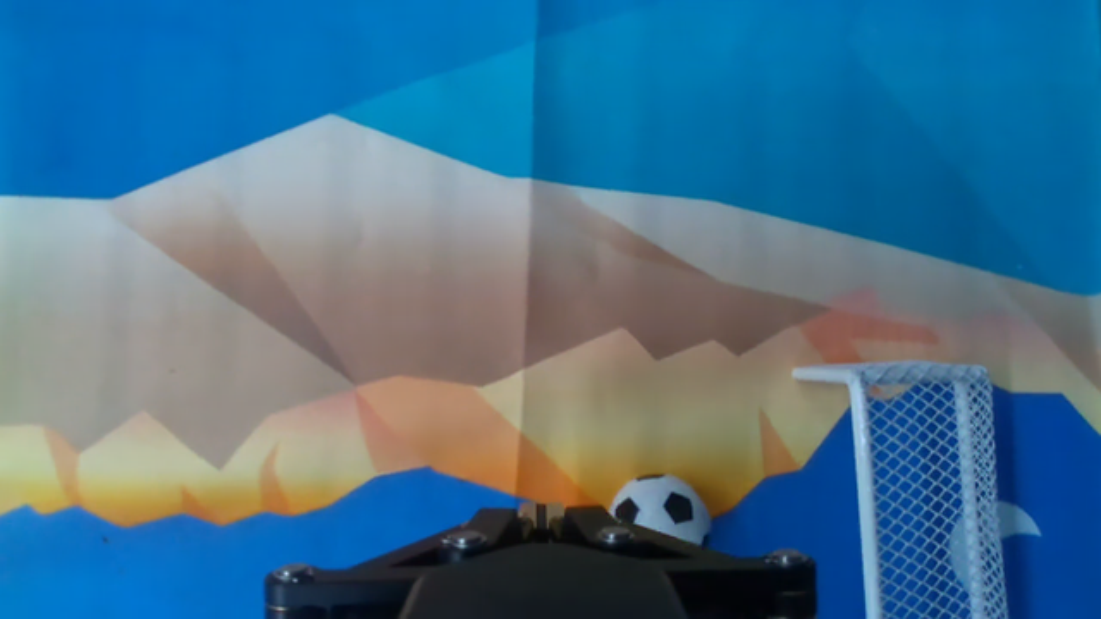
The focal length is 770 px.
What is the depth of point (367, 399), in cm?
27.5
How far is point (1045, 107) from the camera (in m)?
0.29
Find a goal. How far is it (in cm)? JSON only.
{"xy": [922, 403], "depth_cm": 27.7}
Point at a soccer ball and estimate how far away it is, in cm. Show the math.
Pixel: (656, 504)
Edges: (621, 490), (710, 518)
Apparent size = √((710 − 621)² + (518 − 490)²) = 93 px
Physical size ≈ 2.9 cm
Depth = focal length × physical size ÷ apparent size = 770 × 2.9 ÷ 93 = 24.0 cm
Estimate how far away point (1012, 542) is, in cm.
27.7
